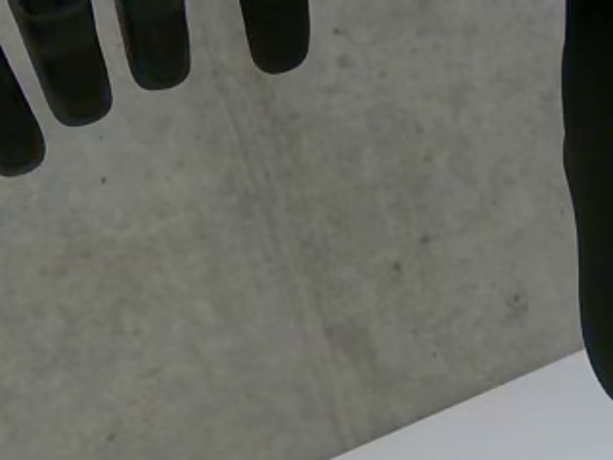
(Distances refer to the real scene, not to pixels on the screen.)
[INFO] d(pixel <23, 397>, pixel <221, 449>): 7.2 inches
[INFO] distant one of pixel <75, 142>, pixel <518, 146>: pixel <518, 146>
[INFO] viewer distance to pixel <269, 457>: 27.5 inches
